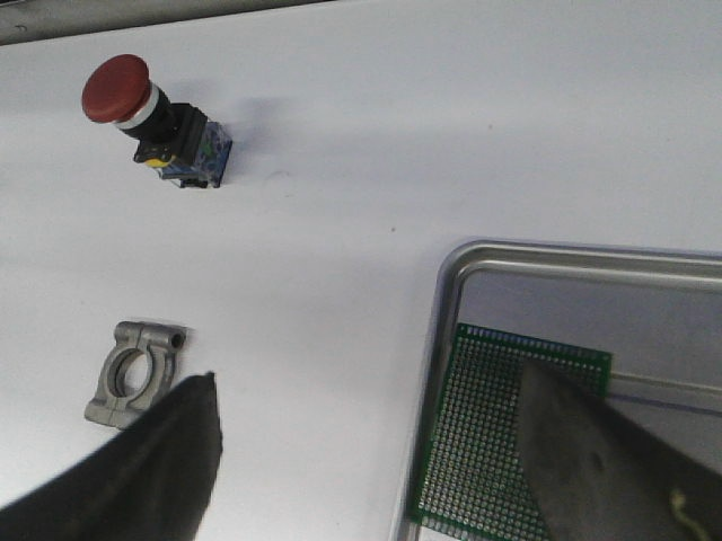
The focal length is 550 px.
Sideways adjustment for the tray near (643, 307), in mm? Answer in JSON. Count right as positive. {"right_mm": 106}
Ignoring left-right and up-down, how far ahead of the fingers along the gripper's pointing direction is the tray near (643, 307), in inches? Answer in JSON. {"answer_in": 3.9}
